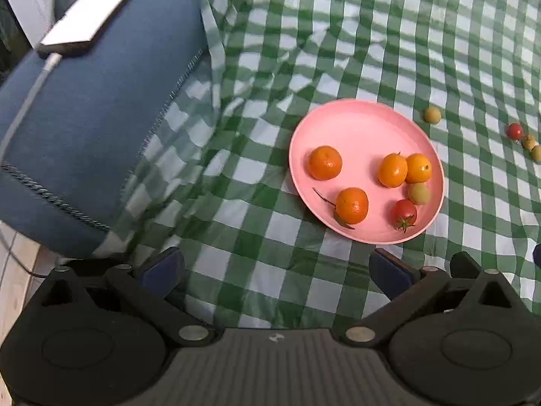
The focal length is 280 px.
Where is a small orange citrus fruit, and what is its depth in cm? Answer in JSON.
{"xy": [352, 201], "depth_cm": 28.2}
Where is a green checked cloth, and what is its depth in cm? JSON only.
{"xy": [469, 21], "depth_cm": 42.7}
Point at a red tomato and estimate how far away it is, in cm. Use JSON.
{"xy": [403, 215], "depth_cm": 28.8}
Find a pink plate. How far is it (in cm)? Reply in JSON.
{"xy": [365, 132], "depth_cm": 35.7}
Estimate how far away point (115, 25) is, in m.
0.234
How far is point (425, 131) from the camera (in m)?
0.376
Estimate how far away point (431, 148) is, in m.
0.330
